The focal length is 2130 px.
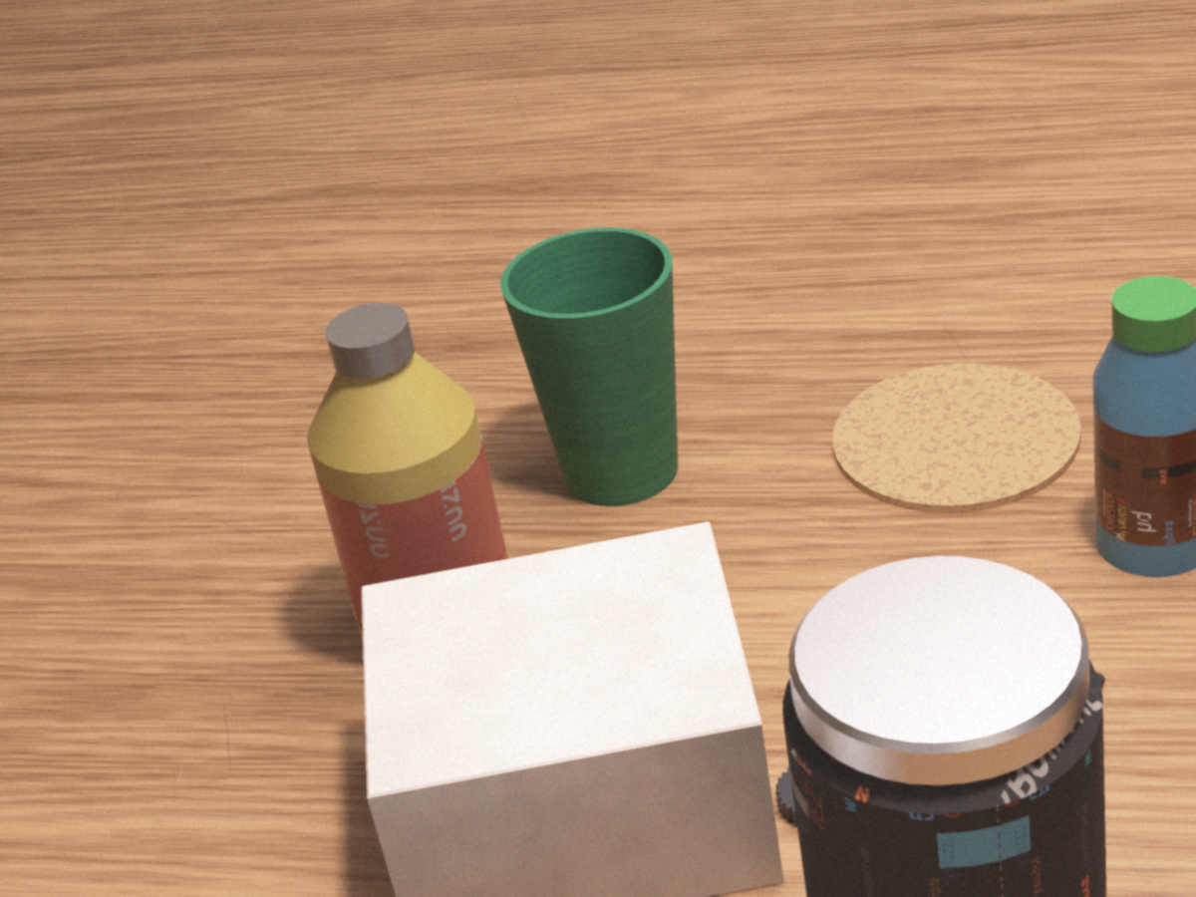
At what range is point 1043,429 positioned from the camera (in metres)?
0.88

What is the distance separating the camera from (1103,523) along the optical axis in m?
0.80

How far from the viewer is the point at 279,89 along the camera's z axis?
128.1 centimetres

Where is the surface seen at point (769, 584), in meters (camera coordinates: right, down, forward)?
(0.067, 0.053, 0.828)

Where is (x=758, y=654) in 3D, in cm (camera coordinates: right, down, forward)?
(6.0, 7.7, 79.6)

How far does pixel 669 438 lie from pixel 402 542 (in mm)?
149

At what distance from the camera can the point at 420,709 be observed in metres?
0.69

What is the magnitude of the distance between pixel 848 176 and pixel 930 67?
0.13 m

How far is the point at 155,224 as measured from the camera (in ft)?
3.80

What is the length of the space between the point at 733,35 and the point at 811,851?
2.435 ft

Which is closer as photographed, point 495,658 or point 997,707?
point 997,707

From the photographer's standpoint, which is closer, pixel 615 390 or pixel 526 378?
pixel 615 390

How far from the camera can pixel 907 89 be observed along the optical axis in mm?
1157

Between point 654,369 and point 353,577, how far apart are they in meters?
0.15

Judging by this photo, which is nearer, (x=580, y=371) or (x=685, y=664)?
(x=685, y=664)

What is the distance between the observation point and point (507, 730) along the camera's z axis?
2.213 ft

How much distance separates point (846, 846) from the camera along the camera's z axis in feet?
1.89

